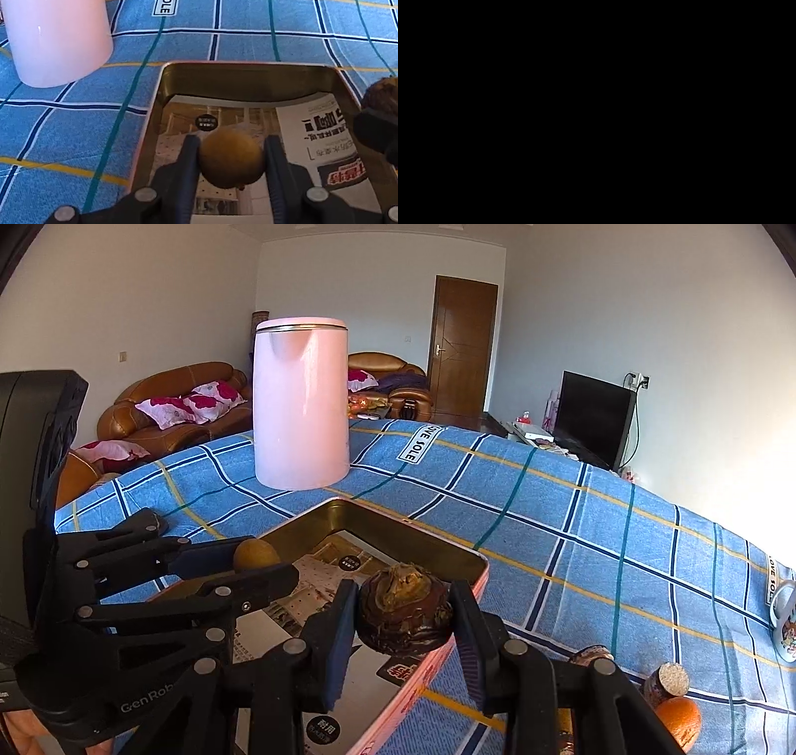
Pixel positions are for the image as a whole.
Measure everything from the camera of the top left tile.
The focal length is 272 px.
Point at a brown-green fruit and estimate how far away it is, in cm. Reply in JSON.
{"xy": [231, 159], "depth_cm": 10.1}
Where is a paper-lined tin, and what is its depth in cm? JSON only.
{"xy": [252, 78], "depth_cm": 23.4}
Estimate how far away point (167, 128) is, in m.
0.21
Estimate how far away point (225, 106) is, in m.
0.24
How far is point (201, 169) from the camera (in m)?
0.10
